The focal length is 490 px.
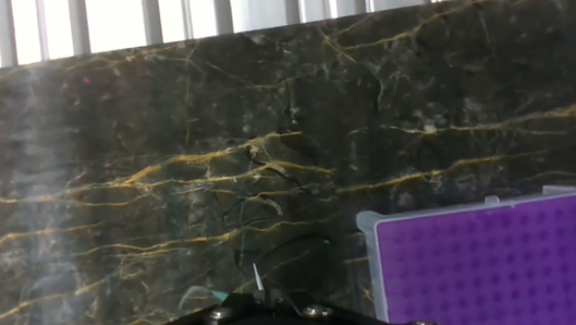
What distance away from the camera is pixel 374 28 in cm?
28.1

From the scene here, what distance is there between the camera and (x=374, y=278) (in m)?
0.272

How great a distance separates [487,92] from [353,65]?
79mm

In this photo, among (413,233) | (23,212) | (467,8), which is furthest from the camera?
(467,8)

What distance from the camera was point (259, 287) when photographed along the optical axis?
0.906 feet

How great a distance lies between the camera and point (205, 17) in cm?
27.4

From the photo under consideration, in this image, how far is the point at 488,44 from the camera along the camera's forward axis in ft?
0.940

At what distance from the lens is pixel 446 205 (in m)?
0.285

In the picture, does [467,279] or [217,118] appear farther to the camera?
[217,118]

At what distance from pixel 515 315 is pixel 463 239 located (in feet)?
0.151

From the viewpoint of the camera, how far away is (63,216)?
0.267 m

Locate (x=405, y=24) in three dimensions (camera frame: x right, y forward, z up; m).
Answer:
(0.067, 0.283, 0.078)

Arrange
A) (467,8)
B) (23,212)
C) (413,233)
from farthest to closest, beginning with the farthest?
(467,8) > (23,212) > (413,233)

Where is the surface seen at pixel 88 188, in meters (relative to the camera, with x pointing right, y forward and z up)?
(-0.109, 0.268, -0.014)

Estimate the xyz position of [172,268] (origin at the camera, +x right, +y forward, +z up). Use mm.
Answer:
(-64, 272, -59)

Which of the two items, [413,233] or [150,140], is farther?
[150,140]

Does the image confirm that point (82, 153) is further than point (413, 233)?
Yes

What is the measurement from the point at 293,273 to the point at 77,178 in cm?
13.0

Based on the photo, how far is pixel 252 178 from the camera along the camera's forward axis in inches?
10.85

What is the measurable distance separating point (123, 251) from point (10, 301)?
0.066 metres

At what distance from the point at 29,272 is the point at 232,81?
15.2 centimetres

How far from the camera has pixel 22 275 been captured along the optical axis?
26.6cm

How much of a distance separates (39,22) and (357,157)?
7.48 inches
